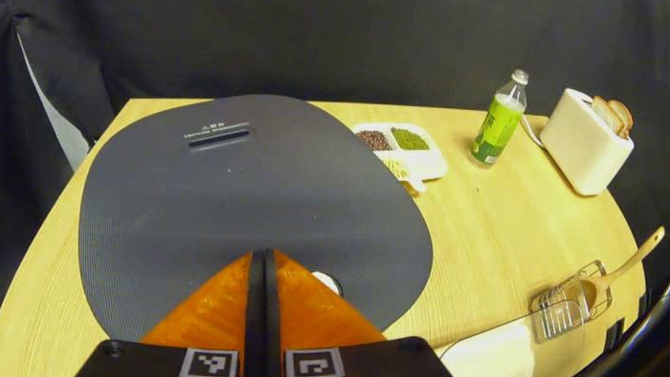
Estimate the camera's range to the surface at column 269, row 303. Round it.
11 centimetres
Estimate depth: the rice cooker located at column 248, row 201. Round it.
18 centimetres
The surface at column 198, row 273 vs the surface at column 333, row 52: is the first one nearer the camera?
yes
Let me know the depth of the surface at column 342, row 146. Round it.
22 centimetres
